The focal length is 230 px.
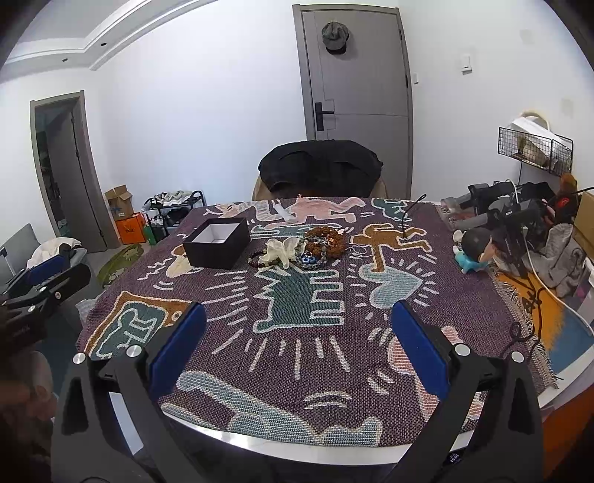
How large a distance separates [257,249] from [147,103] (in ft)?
7.35

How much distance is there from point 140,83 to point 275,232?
7.730 feet

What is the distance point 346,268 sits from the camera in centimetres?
40.8

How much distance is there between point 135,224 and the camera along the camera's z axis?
217.9 cm

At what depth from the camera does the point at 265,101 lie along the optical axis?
161.3 centimetres

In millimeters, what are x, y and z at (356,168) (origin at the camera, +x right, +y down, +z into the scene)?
(220, -260, 808)

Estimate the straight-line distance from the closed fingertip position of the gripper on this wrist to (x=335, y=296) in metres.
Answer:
0.23

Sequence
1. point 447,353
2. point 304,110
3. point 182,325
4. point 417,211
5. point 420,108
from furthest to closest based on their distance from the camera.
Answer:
point 304,110, point 420,108, point 417,211, point 182,325, point 447,353

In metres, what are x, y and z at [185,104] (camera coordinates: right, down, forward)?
(-1.016, -1.212, 1.627)

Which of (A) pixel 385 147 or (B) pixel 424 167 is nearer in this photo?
(B) pixel 424 167

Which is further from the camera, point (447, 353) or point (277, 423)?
point (277, 423)

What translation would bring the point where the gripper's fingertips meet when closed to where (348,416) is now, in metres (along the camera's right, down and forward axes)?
(0.052, 0.150, 0.051)

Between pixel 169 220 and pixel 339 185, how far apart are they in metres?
1.84

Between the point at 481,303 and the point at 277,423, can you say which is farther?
the point at 481,303

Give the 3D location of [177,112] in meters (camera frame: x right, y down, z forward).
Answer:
(-1.114, -1.167, 1.665)

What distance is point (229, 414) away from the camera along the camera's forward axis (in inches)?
7.41

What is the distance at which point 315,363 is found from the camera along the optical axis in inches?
9.76

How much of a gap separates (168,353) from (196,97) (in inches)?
85.38

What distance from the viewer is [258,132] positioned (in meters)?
1.75

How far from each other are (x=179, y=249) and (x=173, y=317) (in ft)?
0.82

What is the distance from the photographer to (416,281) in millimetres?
352

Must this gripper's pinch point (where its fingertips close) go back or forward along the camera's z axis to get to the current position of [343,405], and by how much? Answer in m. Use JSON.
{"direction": "forward", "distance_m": 0.063}

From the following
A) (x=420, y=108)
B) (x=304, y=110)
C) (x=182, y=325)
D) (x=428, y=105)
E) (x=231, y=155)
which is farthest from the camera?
(x=231, y=155)

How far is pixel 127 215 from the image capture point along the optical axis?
2.14 meters

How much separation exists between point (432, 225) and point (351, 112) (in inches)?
57.47

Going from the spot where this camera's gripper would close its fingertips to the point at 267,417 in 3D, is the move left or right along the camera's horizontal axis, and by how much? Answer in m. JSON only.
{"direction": "left", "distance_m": 0.033}

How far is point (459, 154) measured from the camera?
0.97 meters
